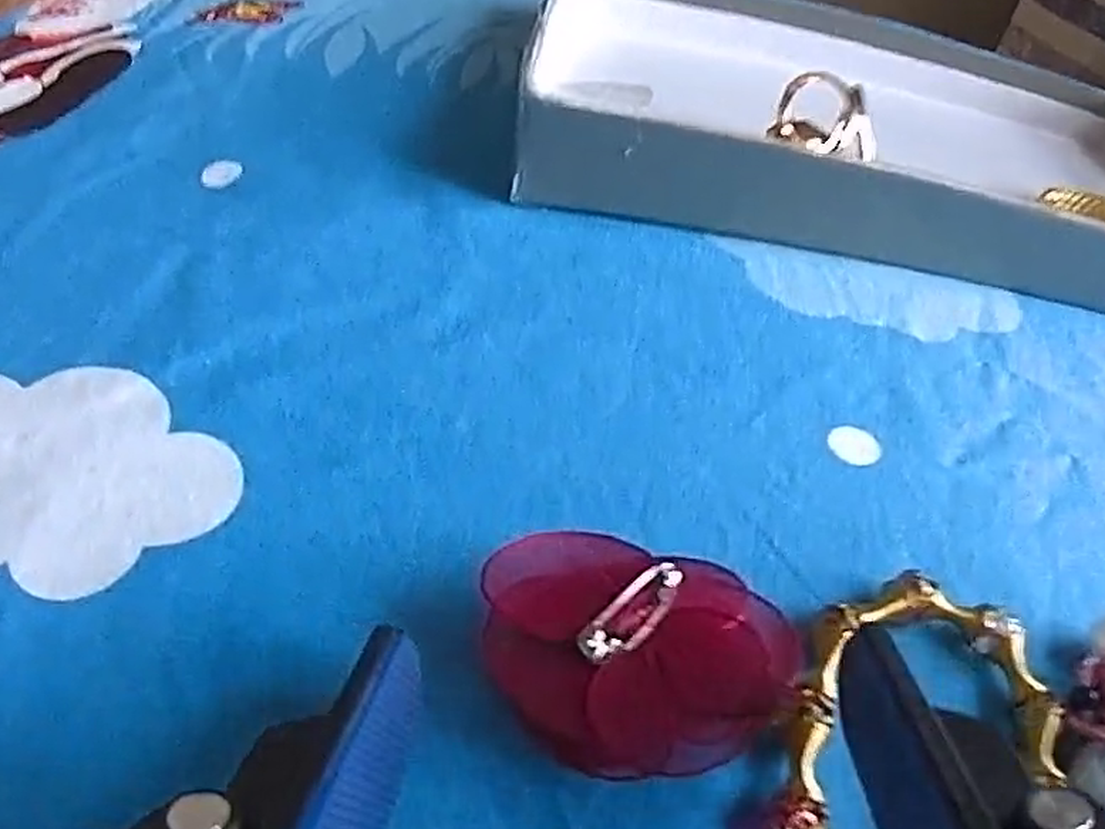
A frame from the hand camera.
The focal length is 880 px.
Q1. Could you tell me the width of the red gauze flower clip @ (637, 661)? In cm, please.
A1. About 4.7 cm

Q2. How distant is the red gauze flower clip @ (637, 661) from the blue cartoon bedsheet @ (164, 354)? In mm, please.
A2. About 131 mm

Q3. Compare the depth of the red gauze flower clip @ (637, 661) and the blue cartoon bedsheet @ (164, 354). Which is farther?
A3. The blue cartoon bedsheet

